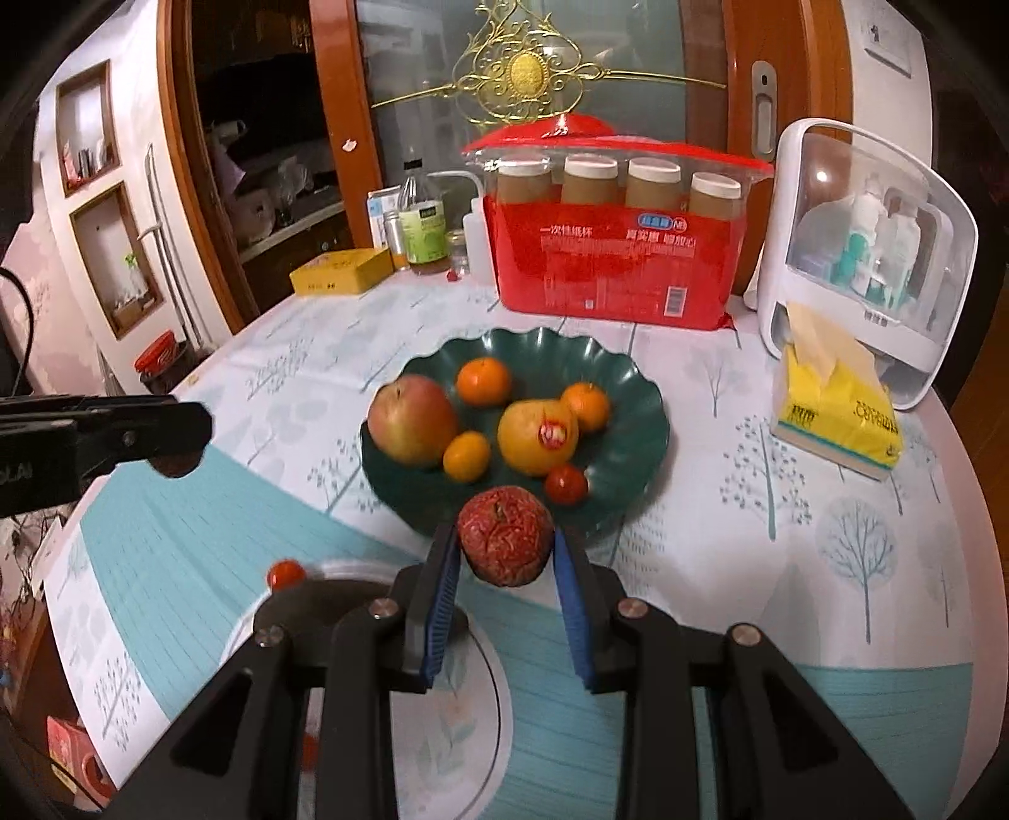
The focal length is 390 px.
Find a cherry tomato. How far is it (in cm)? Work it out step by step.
Pixel: (565, 488)
Edge pixels: (545, 484), (588, 484)
Size in pixels = 588 − 545 = 43 px
Real size ≈ 2.8 cm
Depth = focal length × real size / size in pixels = 390 × 2.8 / 43 = 25.4 cm
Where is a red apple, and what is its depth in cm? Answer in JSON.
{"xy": [411, 417], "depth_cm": 25.9}
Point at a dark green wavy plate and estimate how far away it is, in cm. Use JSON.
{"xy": [622, 459], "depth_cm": 27.8}
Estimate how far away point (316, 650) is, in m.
0.064
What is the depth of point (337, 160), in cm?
59.2
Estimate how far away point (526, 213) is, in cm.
35.5
